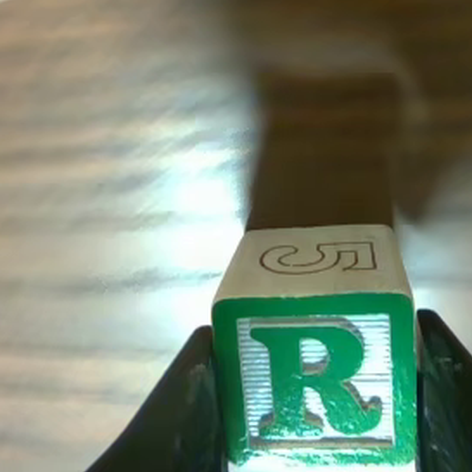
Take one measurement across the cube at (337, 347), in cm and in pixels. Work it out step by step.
True size ≈ 3.0 cm
Endpoints: (215, 349), (415, 347)
Apparent size = √((415 - 215)² + (349 - 347)²) = 200 px
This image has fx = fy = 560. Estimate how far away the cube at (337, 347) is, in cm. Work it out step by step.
Depth = focal length × true size / apparent size = 560 × 3.0 / 200 = 8.4 cm
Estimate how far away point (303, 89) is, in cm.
9.8
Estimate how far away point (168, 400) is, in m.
0.069
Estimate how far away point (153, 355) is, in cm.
12.7
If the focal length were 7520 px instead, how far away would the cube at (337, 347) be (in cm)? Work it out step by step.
Depth = focal length × true size / apparent size = 7520 × 3.0 / 200 = 112.8 cm
